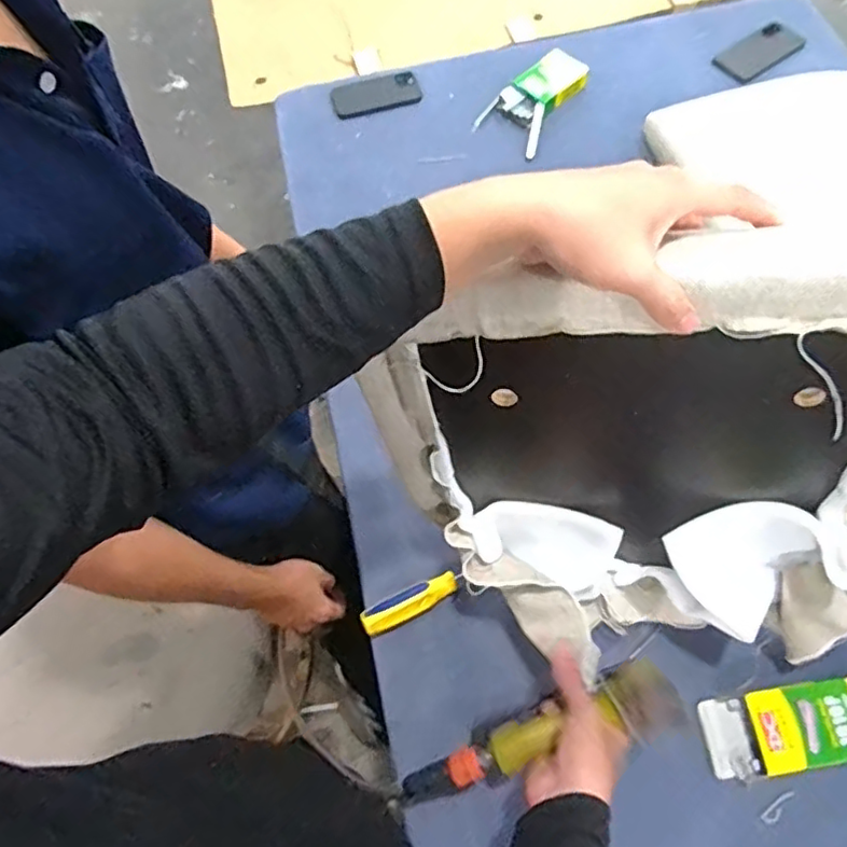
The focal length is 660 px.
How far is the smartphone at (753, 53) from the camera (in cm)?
115.7
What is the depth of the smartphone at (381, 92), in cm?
112.5
